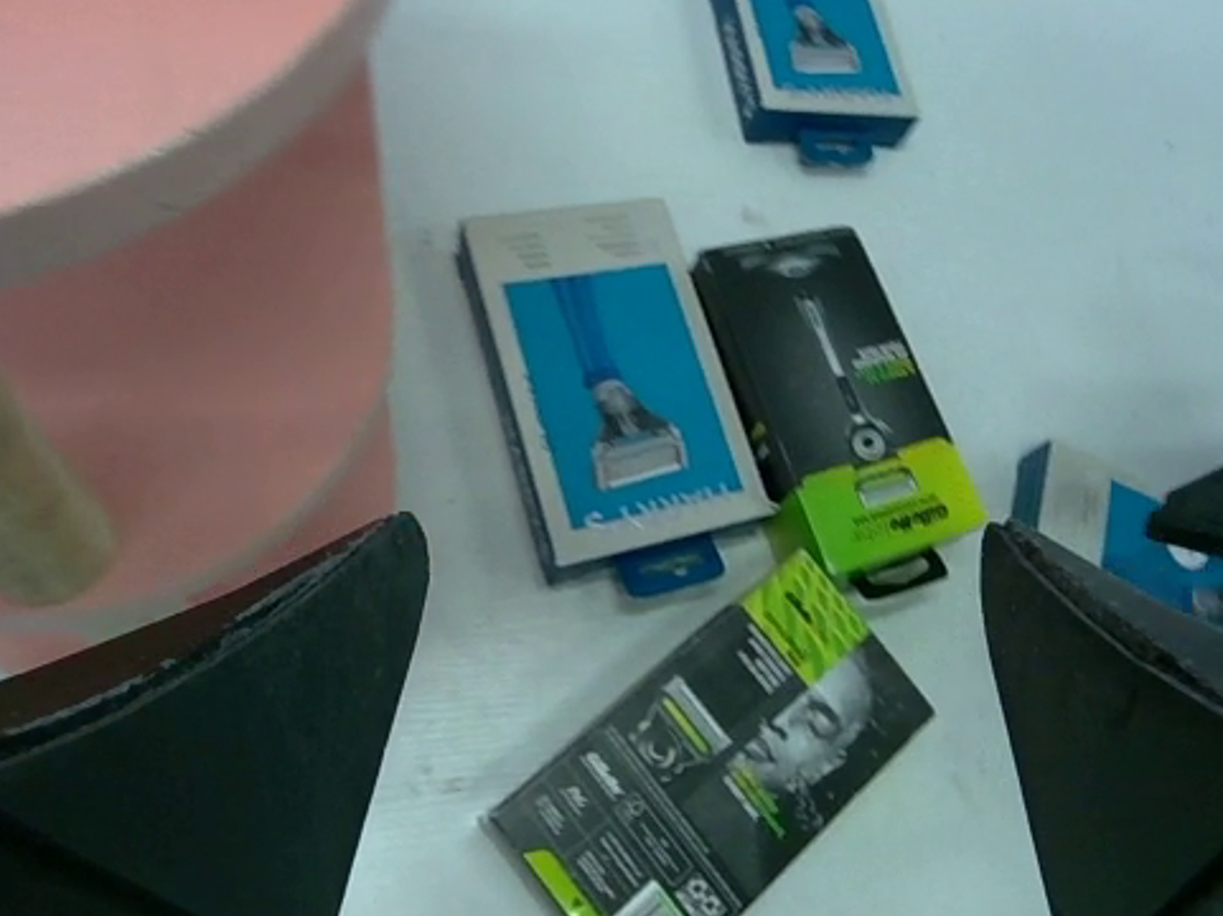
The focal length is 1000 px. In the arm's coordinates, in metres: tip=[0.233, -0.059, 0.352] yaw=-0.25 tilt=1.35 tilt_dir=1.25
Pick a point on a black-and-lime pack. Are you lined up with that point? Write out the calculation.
Black-and-lime pack: at (860, 461)
Spot straight below the gripper: (491, 777)
Error right in the image ≈ 0.159 m
Error up in the image ≈ 0.153 m
Image right, in the arm's axes = (cos(yaw), sin(yaw)) = (cos(-0.25), sin(-0.25)) = (0.969, -0.247)
Image up, in the arm's axes = (-sin(yaw), cos(yaw)) = (0.247, 0.969)
Move = error right · image right + error up · image up = 0.159 · (0.969, -0.247) + 0.153 · (0.247, 0.969) = (0.192, 0.109) m
Goal = tip + move = (0.233, -0.059) + (0.192, 0.109) = (0.425, 0.050) m
Distance to move = √(0.192² + 0.109²) = 0.221 m
Lined up (within 0.02 m)? 0.221 ≥ 0.02, so no
